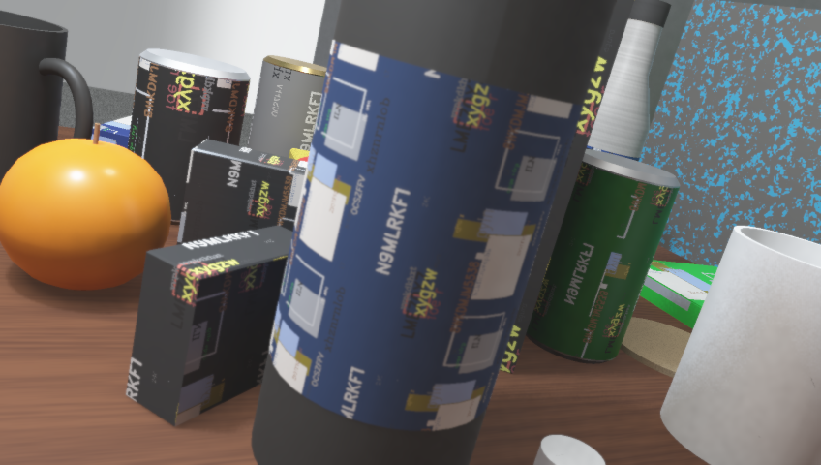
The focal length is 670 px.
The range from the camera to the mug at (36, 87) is 410 mm.
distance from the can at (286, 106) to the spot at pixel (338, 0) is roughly 5306 mm
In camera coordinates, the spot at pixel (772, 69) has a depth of 839 mm.
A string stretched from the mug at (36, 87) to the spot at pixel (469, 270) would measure 335 mm.
